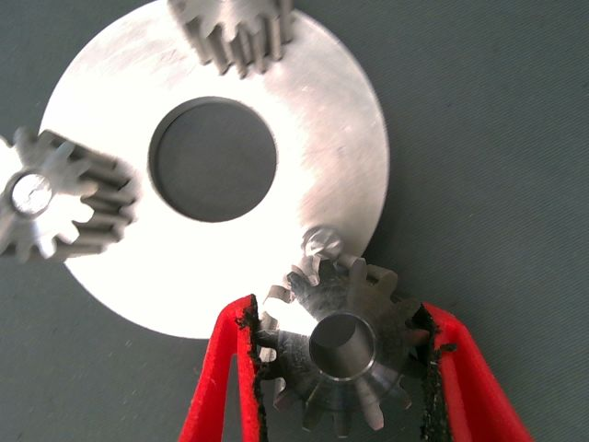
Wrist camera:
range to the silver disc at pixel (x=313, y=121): 5 inches.
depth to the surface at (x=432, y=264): 6 inches.
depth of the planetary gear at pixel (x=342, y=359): 3 inches.
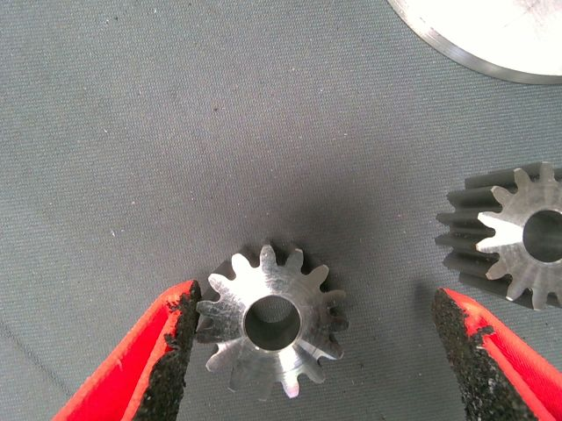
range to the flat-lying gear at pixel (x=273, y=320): 4 inches.
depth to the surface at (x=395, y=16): 5 inches.
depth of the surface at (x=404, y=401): 5 inches.
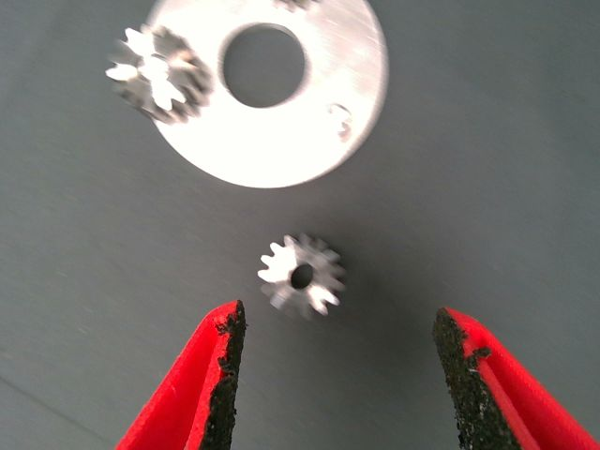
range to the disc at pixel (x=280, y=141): 8 inches.
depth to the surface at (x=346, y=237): 8 inches.
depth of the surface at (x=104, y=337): 8 inches.
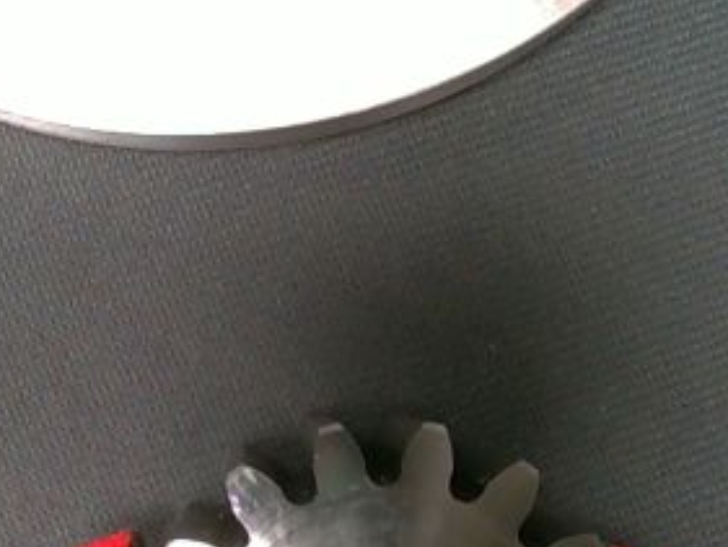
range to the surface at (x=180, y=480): 4 inches.
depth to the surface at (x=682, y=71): 5 inches.
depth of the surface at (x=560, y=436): 4 inches.
